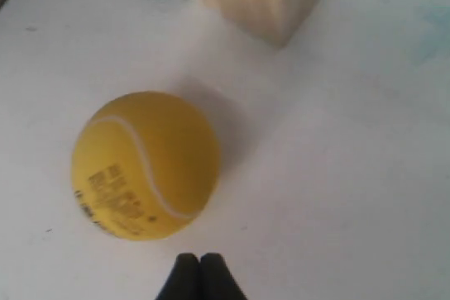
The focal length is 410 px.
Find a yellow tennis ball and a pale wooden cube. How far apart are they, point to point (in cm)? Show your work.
Yellow tennis ball: at (146, 168), depth ≈ 14.4 cm
Pale wooden cube: at (270, 16), depth ≈ 18.8 cm
Gap across the image ≈ 8.8 cm
Depth gap = 18.8 − 14.4 = 4.4 cm
Distance = √(gap across the image² + depth gap²) = √(8.8² + 4.4²) = 9.8 cm
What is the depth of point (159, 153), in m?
0.145
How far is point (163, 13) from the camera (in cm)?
22.5
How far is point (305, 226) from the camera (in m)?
0.183
